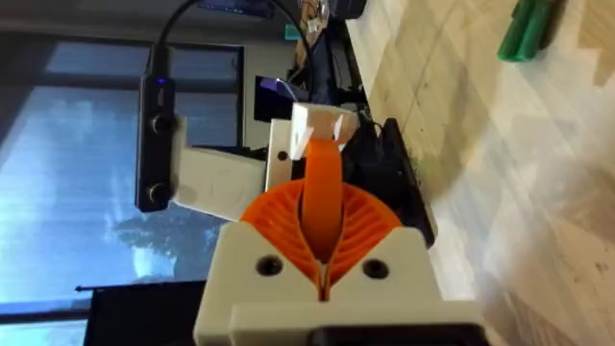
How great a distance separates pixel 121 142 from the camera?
210.6 centimetres

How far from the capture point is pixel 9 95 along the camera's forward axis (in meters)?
2.124

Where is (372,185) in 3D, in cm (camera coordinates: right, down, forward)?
(7.4, 2.2, 42.7)

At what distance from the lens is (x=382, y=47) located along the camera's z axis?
54.4 centimetres

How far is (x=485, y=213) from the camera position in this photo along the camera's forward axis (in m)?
0.311

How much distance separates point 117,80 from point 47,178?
0.777 metres

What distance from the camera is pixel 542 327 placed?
25.3cm

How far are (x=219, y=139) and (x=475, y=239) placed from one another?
2.132 metres

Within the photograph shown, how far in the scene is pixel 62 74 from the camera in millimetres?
2272

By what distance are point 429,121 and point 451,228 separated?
4.90 inches

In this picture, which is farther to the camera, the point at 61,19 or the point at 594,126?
the point at 61,19

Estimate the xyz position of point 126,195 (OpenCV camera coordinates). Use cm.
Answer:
(-102.8, 15.3, 194.9)

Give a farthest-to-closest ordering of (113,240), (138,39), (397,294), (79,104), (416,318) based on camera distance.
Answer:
(138,39)
(79,104)
(113,240)
(397,294)
(416,318)

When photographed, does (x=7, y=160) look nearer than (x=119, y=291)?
No

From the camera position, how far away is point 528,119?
0.267 metres

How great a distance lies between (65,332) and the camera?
1.584 meters

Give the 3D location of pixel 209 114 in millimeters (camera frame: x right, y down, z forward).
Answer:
(-696, -361, 2383)

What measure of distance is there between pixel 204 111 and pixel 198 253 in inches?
39.52

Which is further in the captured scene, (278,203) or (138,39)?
(138,39)

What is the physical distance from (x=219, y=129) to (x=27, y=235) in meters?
1.163

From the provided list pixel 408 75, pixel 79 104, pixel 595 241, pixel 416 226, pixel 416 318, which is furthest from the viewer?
pixel 79 104

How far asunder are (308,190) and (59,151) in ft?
7.677

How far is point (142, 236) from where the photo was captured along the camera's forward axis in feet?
6.077
